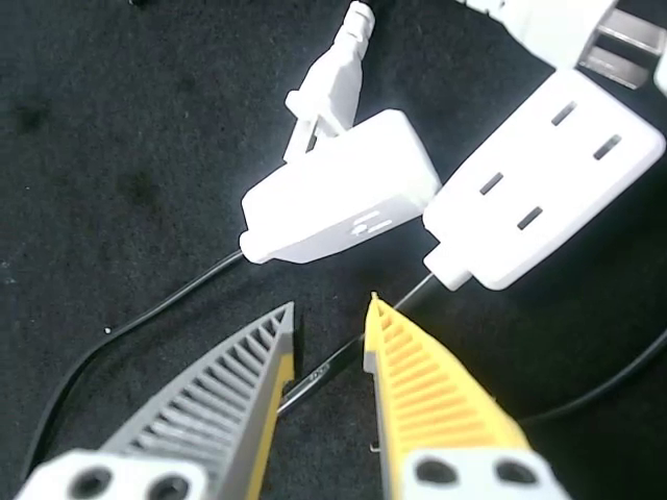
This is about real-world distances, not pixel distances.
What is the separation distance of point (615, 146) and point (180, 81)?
0.136 m

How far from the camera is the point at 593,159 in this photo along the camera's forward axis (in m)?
0.107

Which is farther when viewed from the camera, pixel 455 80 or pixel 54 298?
pixel 54 298

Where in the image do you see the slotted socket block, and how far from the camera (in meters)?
[543, 198], 0.110 meters

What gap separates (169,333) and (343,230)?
75 mm

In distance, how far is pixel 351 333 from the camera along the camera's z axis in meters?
0.141

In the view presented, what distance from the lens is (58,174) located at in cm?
18.3

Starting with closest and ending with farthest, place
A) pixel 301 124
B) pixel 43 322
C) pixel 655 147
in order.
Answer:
pixel 655 147 → pixel 301 124 → pixel 43 322

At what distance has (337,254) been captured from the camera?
0.475ft

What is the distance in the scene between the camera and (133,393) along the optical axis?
0.536ft

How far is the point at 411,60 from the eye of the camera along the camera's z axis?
5.62 inches

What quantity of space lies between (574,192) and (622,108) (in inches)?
0.82

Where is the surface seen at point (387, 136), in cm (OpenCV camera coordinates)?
(1.6, -2.6, 11.5)

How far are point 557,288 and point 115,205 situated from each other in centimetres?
14.7

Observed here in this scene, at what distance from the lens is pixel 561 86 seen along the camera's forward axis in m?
0.111

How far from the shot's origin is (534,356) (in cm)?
12.5

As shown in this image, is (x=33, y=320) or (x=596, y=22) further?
(x=33, y=320)

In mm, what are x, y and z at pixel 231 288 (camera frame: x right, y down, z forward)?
(-29, 14, 155)

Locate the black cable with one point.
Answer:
(314, 376)
